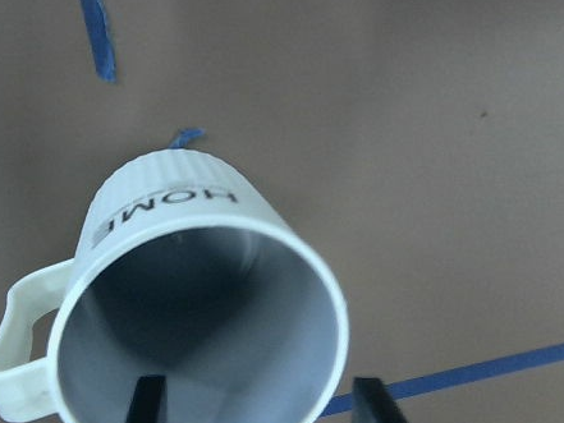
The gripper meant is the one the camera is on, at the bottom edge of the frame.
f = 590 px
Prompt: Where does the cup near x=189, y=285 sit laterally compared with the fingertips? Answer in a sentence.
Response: The arm's lateral step to align the jaws with the cup near x=189, y=285 is 2.3 cm to the left.

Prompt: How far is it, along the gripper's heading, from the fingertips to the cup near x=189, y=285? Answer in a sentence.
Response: Counting only the direction the gripper points, the cup near x=189, y=285 is ahead of the jaw tips by 9.8 cm.

